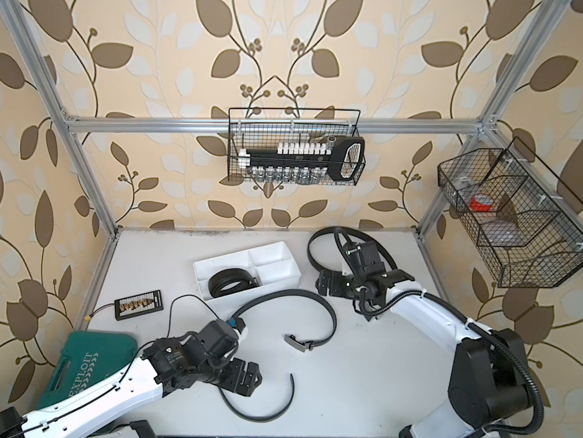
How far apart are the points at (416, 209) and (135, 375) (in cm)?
112.2
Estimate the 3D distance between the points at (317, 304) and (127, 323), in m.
0.589
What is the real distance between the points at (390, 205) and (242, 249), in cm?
56.6
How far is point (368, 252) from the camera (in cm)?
70.7
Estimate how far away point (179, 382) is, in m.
0.520
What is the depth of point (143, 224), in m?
1.255
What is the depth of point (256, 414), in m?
0.814
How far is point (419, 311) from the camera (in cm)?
56.0
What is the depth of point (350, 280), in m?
0.780
